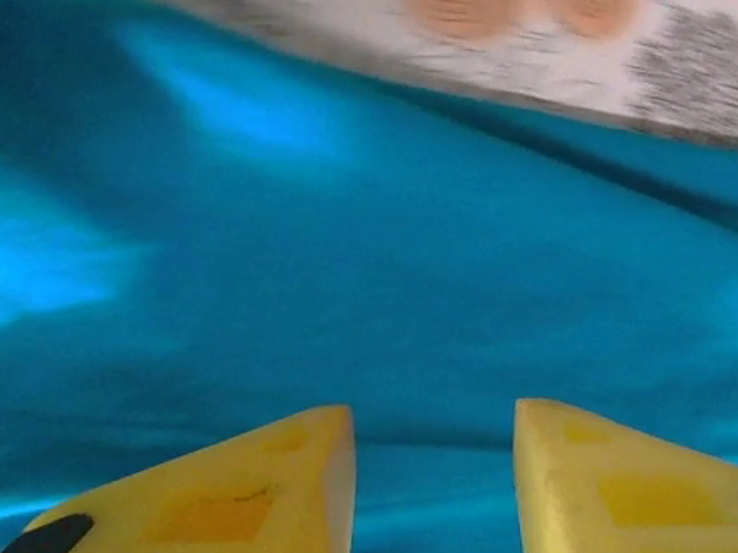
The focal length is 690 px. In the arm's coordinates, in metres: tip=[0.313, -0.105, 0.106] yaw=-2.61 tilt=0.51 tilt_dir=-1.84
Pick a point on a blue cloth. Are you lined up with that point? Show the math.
Blue cloth: at (195, 237)
Spot straight below the gripper: (310, 294)
Offset right in the picture ≈ -0.026 m
Offset up in the picture ≈ 0.017 m
Picture right, in the arm's axes = (cos(yaw), sin(yaw)) = (cos(-2.61), sin(-2.61)) = (-0.862, -0.507)
Picture up, in the arm's axes = (-sin(yaw), cos(yaw)) = (0.507, -0.862)
Move = offset right · picture right + offset up · picture up = -0.026 · (-0.862, -0.507) + 0.017 · (0.507, -0.862) = (0.031, -0.001) m
Target = tip + move = (0.313, -0.105) + (0.031, -0.001) = (0.344, -0.106) m
Distance to move = √(0.031² + (-0.001)²) = 0.031 m
Lined up (within 0.02 m)? 0.031 ≥ 0.02, so no
